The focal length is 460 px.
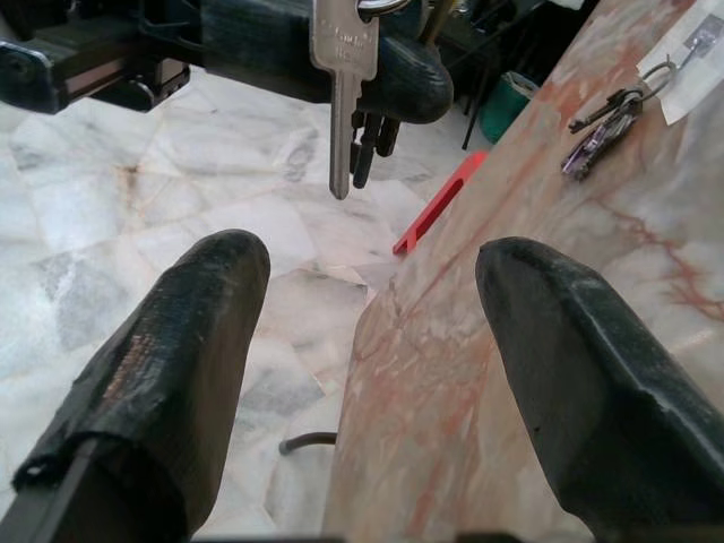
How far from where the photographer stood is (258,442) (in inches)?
34.86

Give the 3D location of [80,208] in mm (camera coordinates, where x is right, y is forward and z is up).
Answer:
(-703, 1107, 137)

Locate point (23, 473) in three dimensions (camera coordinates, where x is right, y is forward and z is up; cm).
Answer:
(-3.7, 4.8, -2.3)

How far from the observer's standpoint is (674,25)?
38.1cm

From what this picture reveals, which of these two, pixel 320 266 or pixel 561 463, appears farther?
pixel 320 266

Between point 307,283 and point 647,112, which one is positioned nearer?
point 647,112

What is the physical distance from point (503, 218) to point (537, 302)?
0.46 metres

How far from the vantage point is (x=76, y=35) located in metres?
0.10

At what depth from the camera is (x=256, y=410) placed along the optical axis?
0.93m

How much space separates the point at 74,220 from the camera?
107.9 cm

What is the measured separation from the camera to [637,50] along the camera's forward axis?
1.360 ft

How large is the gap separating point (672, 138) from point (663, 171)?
0.091 ft

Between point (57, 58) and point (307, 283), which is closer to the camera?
point (57, 58)

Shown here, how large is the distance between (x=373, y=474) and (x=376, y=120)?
1.633ft

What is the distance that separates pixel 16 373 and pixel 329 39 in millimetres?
982

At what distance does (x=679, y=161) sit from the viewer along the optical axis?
313 millimetres

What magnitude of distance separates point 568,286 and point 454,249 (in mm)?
543

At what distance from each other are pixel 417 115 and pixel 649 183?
277 millimetres

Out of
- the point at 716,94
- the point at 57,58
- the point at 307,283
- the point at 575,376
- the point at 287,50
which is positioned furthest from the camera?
the point at 307,283

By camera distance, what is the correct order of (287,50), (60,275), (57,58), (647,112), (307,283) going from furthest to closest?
(307,283)
(60,275)
(647,112)
(287,50)
(57,58)

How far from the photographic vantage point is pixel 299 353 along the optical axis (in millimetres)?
1050

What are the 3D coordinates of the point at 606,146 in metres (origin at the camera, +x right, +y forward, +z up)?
(0.209, 0.384, 0.101)

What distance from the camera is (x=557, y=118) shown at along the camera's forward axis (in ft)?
1.64
